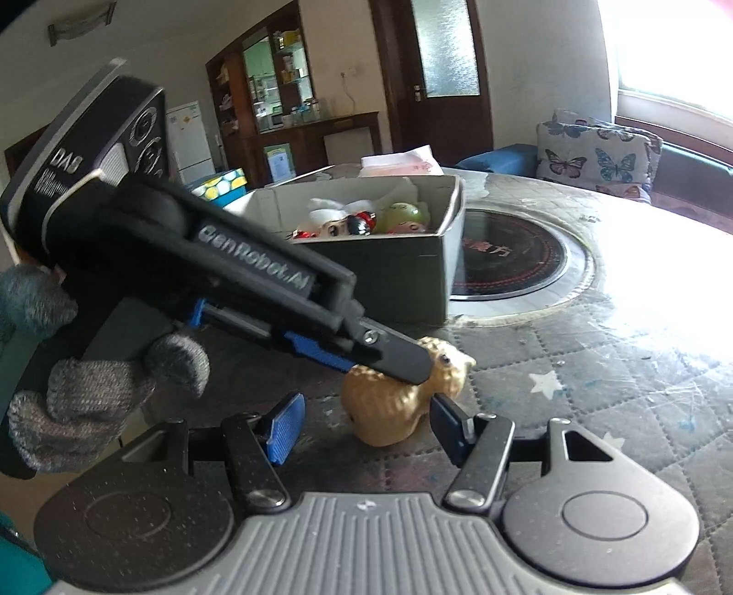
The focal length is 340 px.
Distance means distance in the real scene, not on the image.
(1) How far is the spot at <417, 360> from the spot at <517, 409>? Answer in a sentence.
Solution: A straight line from the spot at <417, 360> to the spot at <517, 409> would be 0.08 m long.
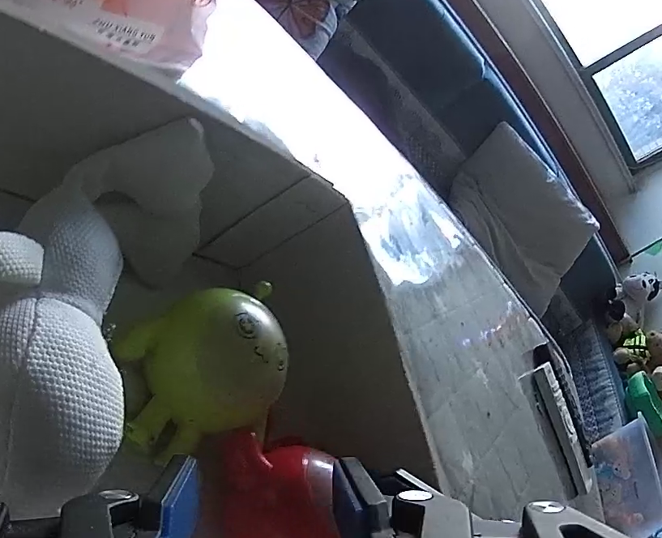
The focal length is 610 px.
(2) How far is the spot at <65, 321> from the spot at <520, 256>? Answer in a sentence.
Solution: A straight line from the spot at <65, 321> to the spot at <520, 256> would be 2.03 m long.
